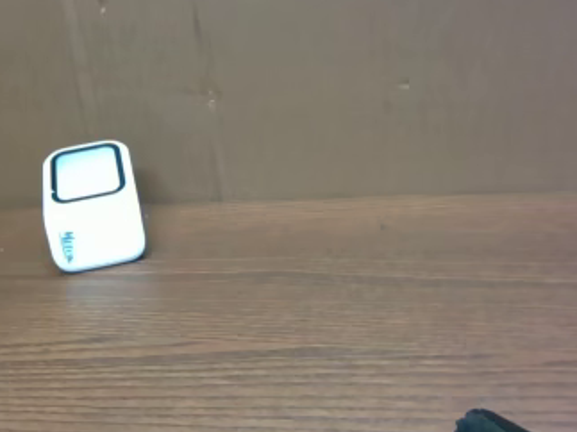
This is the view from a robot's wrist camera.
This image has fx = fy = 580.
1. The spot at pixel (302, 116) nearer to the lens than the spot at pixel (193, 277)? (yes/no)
no
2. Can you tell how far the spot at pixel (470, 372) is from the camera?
about 0.383 meters
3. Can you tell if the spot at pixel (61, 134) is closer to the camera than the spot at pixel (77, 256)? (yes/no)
no
